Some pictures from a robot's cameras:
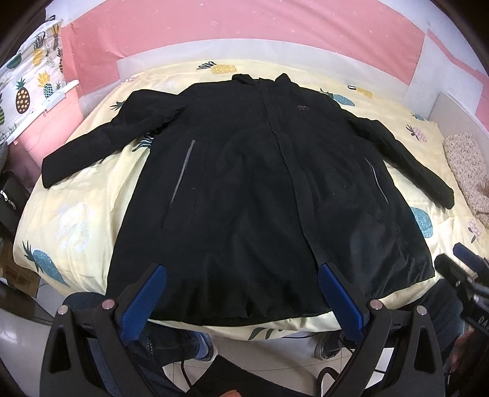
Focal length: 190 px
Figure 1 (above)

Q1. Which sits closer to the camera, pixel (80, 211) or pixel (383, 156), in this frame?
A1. Pixel (80, 211).

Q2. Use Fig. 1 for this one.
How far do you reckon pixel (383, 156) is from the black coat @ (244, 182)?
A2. 38.5 centimeters.

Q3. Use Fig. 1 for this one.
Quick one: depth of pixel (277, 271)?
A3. 19.5 centimeters.

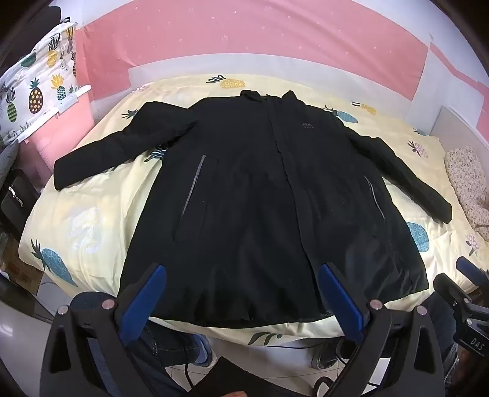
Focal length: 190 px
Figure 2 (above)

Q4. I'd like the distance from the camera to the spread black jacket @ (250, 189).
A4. 30.2 centimeters.

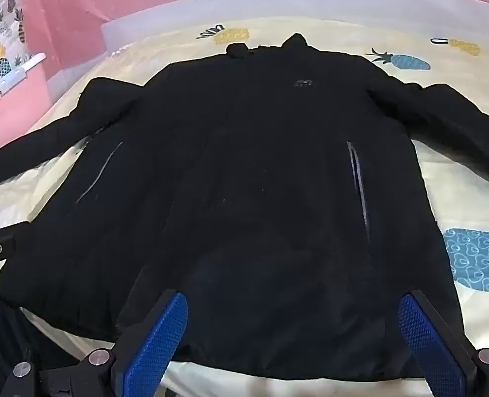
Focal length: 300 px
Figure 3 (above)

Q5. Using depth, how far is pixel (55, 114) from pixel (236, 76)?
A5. 57.1 centimeters.

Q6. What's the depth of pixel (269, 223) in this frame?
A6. 29.0 centimeters.

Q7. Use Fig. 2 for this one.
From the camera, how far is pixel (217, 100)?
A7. 51.3 centimeters.

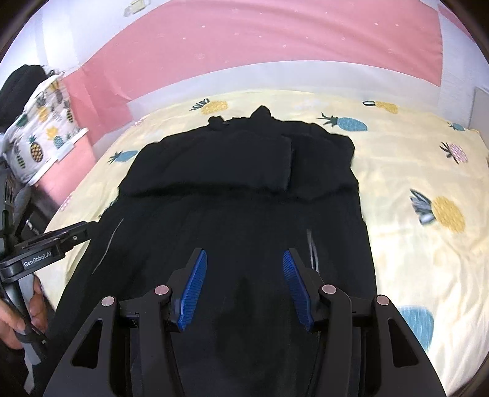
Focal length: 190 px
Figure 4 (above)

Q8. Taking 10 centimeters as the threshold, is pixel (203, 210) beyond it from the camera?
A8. Yes.

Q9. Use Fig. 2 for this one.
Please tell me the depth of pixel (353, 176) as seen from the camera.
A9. 32.7 centimeters.

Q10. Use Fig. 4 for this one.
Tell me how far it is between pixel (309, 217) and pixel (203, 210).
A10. 16.3 centimeters.

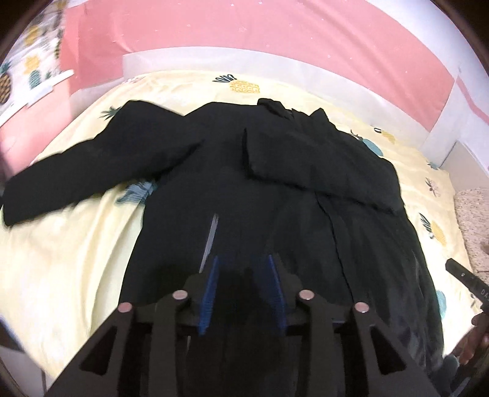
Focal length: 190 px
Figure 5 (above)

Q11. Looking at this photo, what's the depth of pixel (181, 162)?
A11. 26.2 centimeters.

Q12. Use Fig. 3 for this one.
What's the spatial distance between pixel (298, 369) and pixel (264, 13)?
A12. 102.8 centimeters.

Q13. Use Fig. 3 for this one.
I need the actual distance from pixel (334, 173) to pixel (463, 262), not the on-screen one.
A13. 17.6 centimeters.

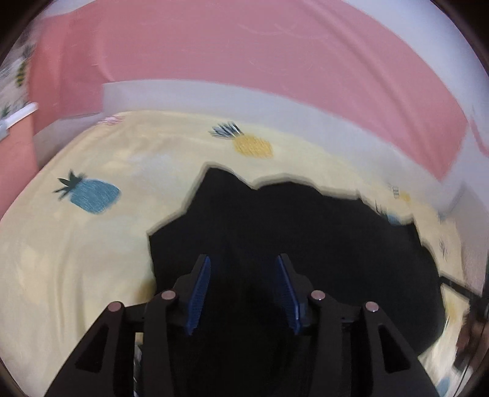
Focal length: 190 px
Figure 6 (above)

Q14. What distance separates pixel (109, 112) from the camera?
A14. 54.7 centimeters.

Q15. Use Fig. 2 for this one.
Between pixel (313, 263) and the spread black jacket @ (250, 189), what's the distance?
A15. 15.0 centimeters.

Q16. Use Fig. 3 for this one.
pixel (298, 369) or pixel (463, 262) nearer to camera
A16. Pixel (298, 369).

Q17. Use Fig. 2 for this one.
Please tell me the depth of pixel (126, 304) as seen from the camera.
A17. 6.7 centimeters.

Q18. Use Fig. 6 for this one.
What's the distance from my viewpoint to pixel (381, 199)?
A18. 49.2 centimeters.

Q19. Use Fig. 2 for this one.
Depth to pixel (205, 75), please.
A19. 72.8 centimeters.

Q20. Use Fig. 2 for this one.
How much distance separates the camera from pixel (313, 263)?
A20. 22.1 centimeters.

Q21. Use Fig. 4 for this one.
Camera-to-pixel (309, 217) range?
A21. 25.2 centimeters.

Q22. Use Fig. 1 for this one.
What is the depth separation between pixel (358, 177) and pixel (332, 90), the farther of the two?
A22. 27.9 centimeters.

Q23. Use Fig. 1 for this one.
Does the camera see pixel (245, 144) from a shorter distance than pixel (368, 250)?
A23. No.

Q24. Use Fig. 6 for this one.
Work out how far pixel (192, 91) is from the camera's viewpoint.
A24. 51.3 centimeters.

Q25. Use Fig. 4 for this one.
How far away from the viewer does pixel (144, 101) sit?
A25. 89.7 centimeters.

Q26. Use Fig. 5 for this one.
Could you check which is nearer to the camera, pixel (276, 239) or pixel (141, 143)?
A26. Pixel (276, 239).

